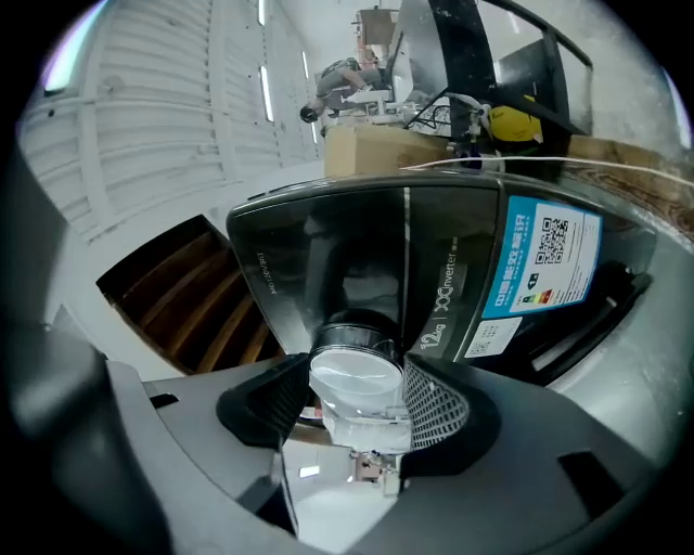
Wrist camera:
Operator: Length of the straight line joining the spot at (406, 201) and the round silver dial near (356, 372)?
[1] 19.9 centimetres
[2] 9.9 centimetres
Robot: 2
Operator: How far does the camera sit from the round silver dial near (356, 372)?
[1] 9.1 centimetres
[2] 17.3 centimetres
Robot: 1
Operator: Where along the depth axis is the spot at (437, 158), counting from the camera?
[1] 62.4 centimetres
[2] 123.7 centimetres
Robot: 1
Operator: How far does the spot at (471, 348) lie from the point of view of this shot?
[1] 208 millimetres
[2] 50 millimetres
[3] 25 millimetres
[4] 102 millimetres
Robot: 4
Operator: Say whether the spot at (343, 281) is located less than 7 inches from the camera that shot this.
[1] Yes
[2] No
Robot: 1
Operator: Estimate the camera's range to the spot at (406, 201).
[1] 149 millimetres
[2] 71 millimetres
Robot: 2
